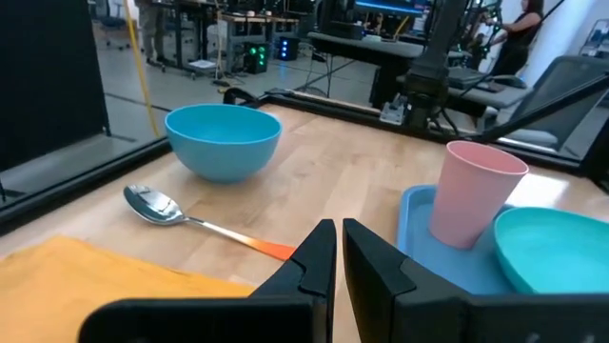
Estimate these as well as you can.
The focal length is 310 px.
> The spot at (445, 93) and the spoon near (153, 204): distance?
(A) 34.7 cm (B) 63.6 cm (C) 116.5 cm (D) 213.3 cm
B
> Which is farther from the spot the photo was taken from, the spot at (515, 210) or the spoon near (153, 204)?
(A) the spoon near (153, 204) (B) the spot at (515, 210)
B
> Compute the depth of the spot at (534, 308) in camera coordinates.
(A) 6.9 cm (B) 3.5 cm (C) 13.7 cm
B
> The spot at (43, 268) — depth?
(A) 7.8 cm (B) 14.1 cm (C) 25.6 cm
C
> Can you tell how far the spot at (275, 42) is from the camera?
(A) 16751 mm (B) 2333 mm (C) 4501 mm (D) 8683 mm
C
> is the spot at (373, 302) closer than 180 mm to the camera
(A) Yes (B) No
A
